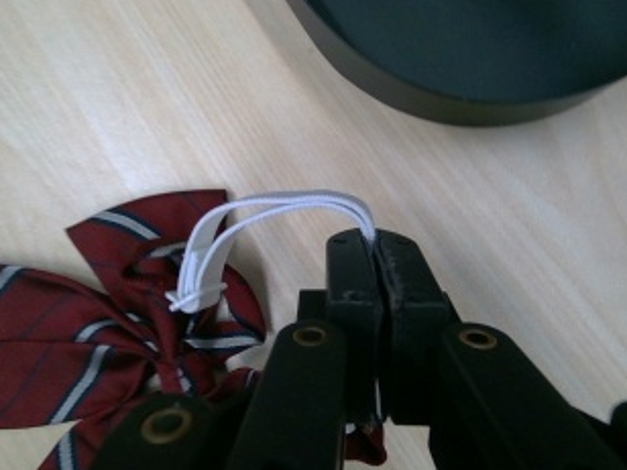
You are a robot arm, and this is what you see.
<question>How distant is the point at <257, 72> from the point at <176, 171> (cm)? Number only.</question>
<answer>4.9</answer>
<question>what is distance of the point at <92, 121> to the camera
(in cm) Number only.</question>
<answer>17.2</answer>
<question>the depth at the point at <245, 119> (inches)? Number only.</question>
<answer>6.6</answer>
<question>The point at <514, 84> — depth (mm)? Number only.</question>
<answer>158</answer>
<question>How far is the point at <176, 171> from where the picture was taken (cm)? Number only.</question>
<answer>16.9</answer>
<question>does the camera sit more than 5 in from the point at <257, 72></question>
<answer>Yep</answer>
